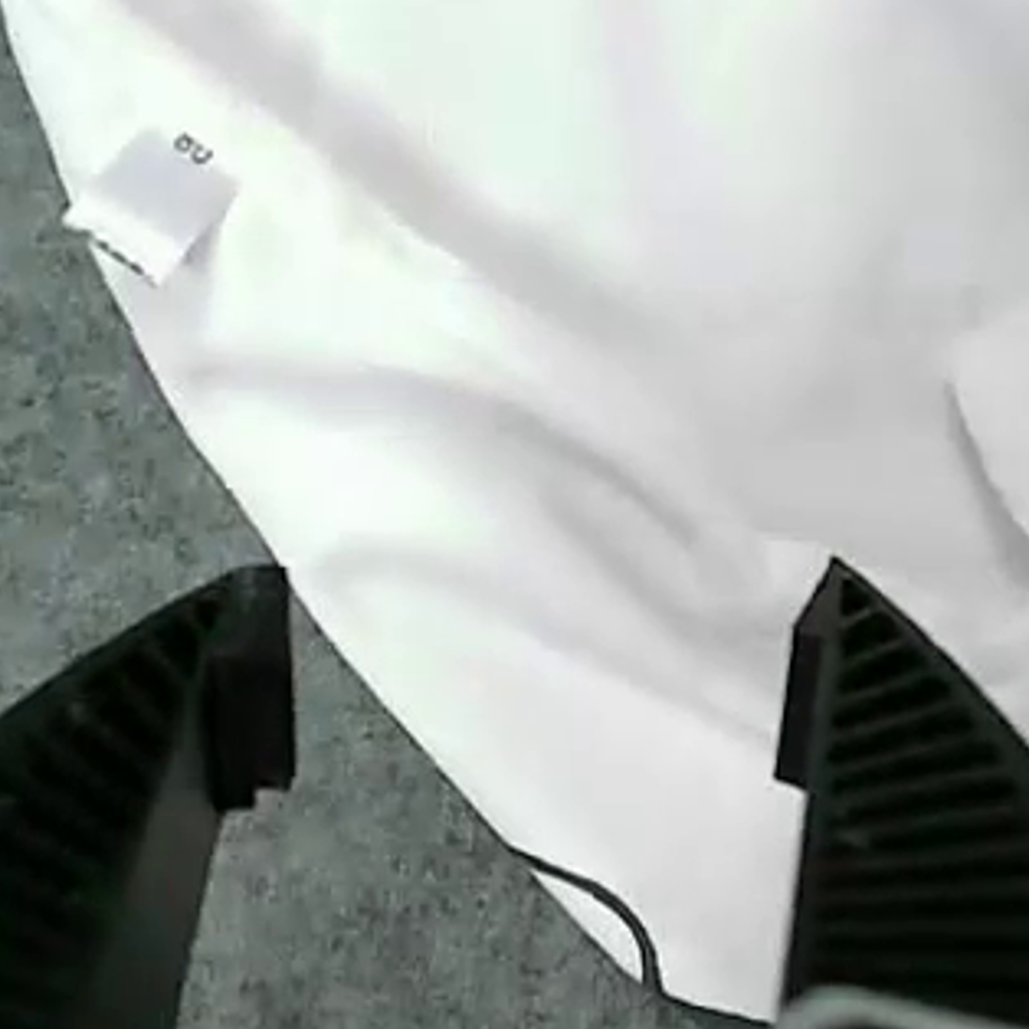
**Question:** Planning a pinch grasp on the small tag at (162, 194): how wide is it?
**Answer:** ~18 millimetres

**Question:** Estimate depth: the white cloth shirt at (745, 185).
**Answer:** ~184 millimetres

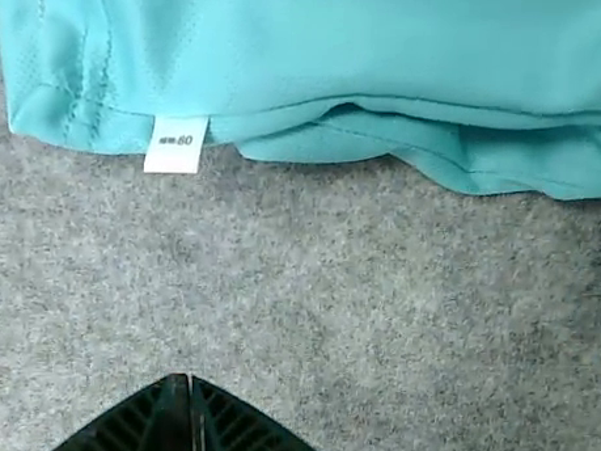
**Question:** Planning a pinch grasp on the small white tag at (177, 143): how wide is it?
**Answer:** ~14 millimetres

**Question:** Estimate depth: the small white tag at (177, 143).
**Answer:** ~157 millimetres

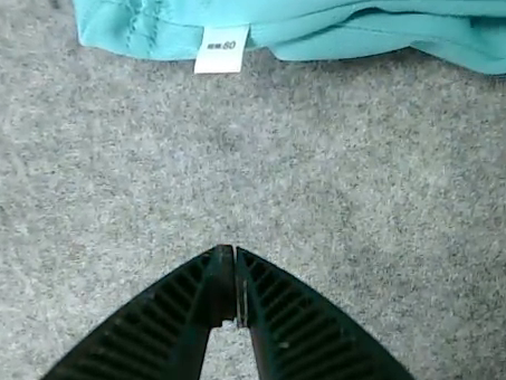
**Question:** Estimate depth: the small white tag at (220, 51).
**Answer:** ~152 millimetres

